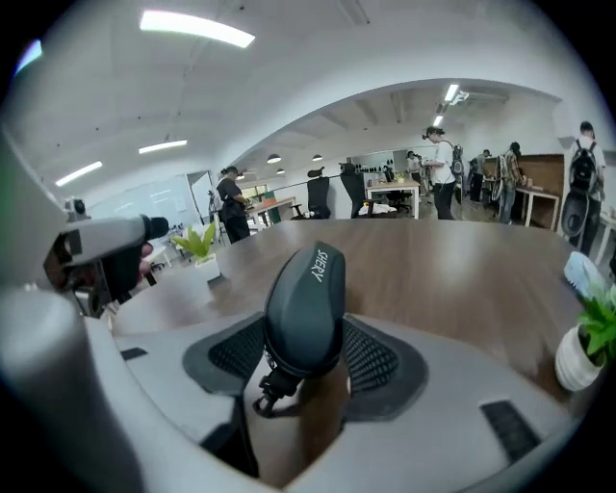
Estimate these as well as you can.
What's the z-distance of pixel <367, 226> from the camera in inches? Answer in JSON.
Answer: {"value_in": 17.9}
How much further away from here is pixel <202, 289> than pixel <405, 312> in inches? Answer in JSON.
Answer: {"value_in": 5.7}
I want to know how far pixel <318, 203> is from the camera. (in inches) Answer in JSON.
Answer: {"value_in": 90.9}
